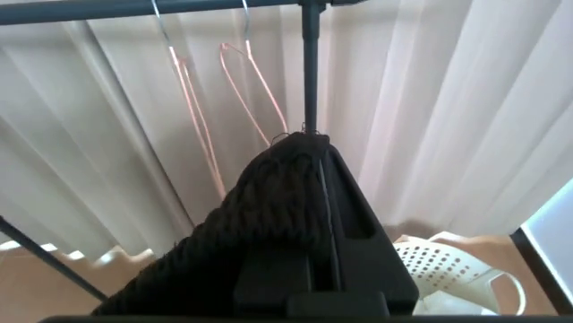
The spot at pixel <558, 39> appears at a camera distance of 66.4 centimetres.
Between the spot at pixel <129, 221> and the spot at pixel <208, 176>, the object deeper in the scene is the spot at pixel <129, 221>.
The distance between the lens and the spot at pixel <147, 194> is 105.5 centimetres.
